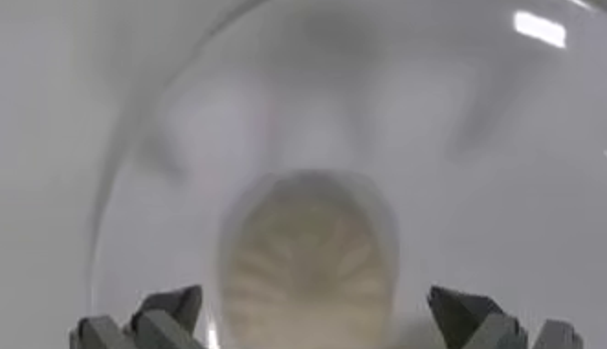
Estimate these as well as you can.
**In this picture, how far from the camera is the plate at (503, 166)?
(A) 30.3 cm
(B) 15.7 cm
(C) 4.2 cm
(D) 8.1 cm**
(A) 30.3 cm

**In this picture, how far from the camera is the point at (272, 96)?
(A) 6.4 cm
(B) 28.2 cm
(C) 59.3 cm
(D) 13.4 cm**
(B) 28.2 cm

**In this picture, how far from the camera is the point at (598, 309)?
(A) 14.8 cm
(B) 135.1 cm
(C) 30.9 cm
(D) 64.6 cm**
(C) 30.9 cm

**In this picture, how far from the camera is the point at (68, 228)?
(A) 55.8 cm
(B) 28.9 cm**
(B) 28.9 cm

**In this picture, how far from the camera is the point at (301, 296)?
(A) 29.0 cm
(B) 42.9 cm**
(A) 29.0 cm

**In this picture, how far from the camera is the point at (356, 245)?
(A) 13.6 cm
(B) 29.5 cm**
(B) 29.5 cm

